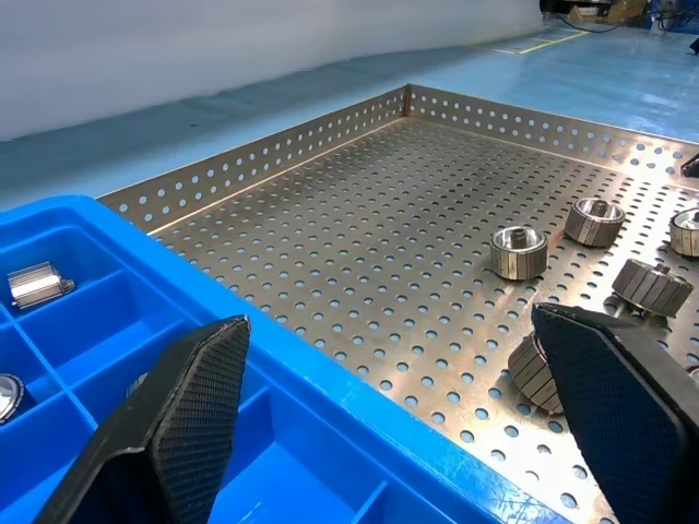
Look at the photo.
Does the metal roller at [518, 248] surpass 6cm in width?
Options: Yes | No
No
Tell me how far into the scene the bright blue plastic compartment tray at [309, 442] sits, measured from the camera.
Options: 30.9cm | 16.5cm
16.5cm
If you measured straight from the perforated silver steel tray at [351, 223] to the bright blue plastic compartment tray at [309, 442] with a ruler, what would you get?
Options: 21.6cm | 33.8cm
21.6cm
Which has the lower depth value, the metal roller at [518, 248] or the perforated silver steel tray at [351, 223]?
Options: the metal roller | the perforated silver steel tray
the metal roller
